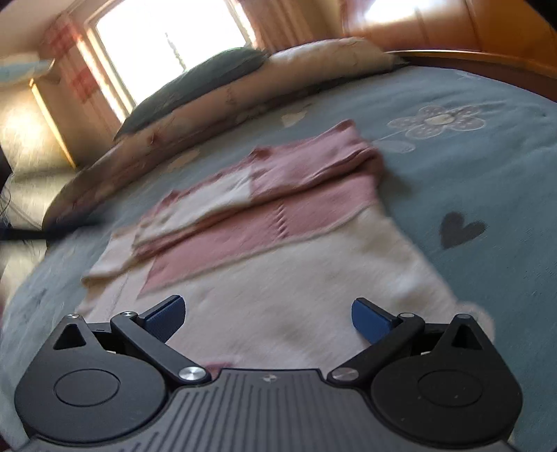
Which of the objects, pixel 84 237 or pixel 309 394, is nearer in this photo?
pixel 309 394

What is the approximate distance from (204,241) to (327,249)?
0.155 metres

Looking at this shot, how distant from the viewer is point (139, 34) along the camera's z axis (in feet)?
5.884

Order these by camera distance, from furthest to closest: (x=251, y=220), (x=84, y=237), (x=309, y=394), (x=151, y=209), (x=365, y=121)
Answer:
(x=84, y=237) → (x=151, y=209) → (x=365, y=121) → (x=251, y=220) → (x=309, y=394)

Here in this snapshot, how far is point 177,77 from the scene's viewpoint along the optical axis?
862 mm

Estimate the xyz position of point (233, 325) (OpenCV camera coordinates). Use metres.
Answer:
(-0.027, 0.065, 0.186)

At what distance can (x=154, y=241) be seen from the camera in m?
0.359

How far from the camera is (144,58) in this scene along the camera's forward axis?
197.0 centimetres

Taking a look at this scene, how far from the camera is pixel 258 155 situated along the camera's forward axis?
44.2 cm

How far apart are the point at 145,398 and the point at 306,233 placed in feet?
0.641

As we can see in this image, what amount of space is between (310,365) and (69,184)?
1.405 m

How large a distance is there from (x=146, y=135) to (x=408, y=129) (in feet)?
2.965

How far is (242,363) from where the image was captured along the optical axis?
0.516 feet

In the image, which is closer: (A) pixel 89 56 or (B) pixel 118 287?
(B) pixel 118 287

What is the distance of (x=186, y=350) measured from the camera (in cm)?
18.4

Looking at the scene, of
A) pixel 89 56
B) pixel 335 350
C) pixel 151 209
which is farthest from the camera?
pixel 89 56

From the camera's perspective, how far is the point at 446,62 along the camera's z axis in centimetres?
48.1

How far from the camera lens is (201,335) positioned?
19.1 cm

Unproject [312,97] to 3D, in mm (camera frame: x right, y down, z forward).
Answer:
(139, -455, 740)

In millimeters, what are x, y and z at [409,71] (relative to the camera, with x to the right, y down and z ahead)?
(436, -518, 594)

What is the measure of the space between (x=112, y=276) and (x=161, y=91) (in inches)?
33.95

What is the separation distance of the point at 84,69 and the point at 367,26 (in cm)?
260.7

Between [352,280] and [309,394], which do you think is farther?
[352,280]
